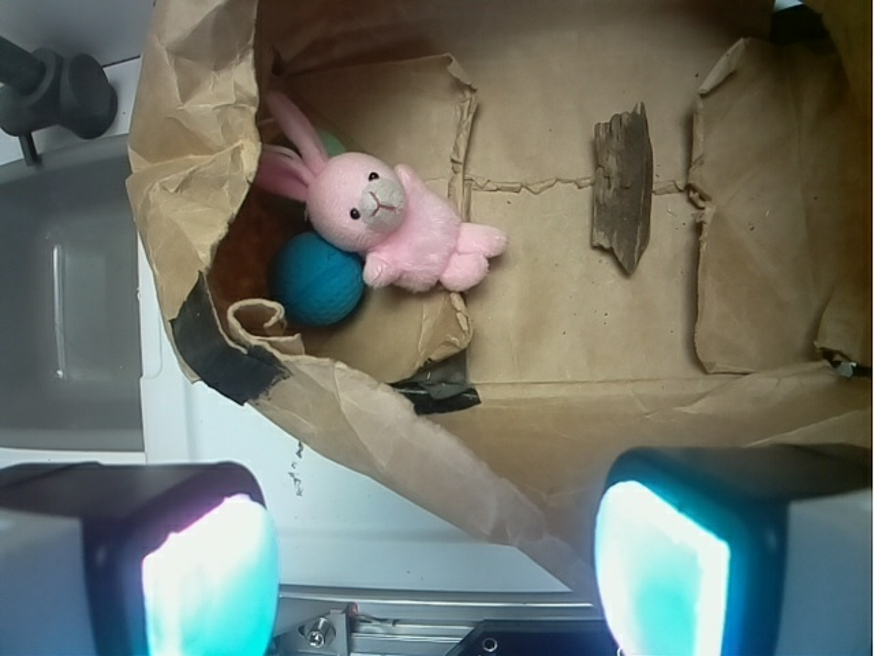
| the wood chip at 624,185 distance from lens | 7 in. |
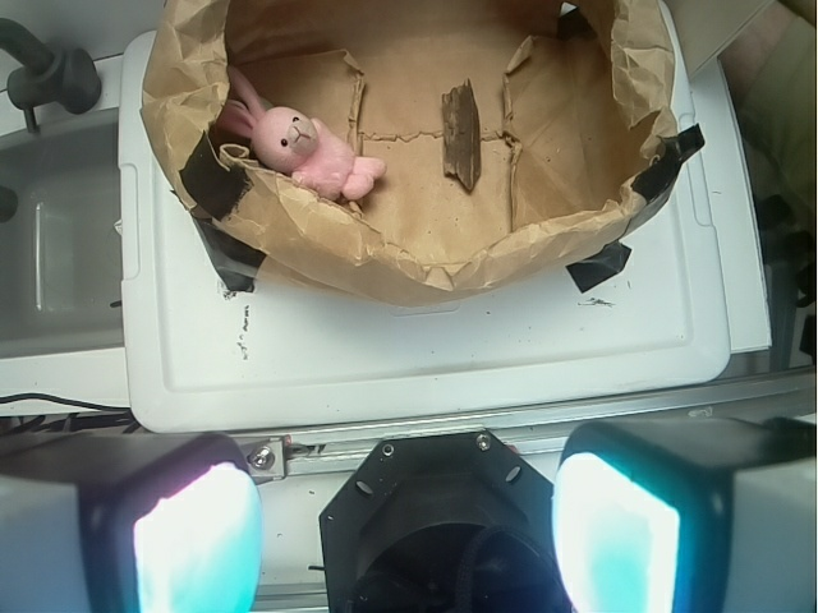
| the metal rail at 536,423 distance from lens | 11 in. |
